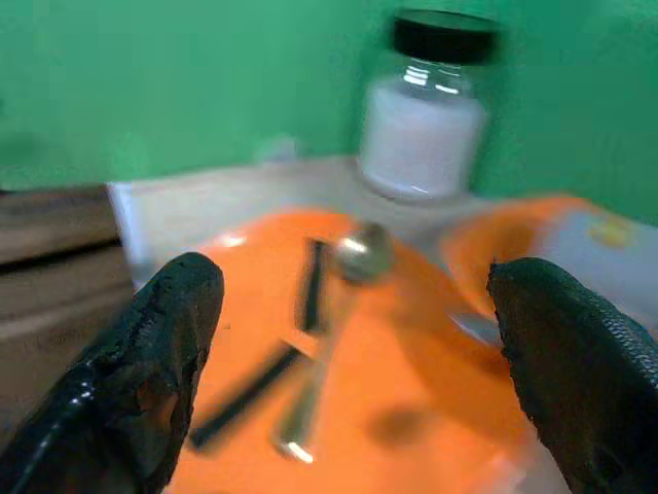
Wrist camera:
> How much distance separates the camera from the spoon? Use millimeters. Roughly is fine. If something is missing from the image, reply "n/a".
The camera is 308 mm from the spoon.
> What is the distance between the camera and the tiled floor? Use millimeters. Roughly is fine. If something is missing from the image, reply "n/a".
n/a
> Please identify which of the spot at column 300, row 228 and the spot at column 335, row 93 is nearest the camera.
the spot at column 300, row 228
